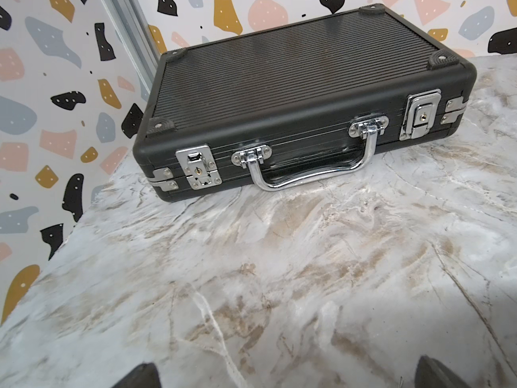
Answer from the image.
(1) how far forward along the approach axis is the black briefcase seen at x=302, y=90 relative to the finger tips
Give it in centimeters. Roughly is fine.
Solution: Depth-wise, along the approach, the black briefcase seen at x=302, y=90 lies in front of the fingers by 19 centimeters.
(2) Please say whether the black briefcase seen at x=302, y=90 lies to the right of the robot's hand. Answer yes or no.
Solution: yes
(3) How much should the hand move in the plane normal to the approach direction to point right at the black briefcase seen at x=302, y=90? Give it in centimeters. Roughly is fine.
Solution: In the tool frame, pointing the fingers straight at the black briefcase seen at x=302, y=90 calls for a shift of 1 centimeter to the right and 8 centimeters up.
